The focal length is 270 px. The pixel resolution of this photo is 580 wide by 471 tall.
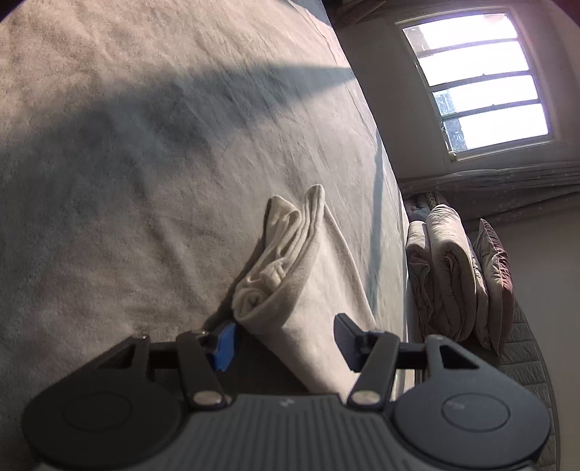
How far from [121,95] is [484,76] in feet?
9.243

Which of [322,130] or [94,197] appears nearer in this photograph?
[94,197]

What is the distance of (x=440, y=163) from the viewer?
2032mm

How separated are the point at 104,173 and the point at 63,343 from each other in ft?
0.237

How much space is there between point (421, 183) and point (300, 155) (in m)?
2.164

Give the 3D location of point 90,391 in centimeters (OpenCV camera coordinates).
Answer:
(-5.2, 3.7, 5.1)

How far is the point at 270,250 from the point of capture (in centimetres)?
17.7

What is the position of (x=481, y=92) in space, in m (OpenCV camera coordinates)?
(1.784, -1.482, 1.648)

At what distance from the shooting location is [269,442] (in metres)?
0.046

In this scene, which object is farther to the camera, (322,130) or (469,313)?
(469,313)

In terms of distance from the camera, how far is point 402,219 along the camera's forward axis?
113.6 cm

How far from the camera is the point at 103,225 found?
0.093m

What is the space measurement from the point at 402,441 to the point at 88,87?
175mm

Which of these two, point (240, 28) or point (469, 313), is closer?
point (240, 28)

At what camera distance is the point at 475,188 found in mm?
1855

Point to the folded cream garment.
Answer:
(308, 290)

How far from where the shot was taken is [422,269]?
37.13 inches

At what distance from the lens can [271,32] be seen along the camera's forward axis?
29.9cm
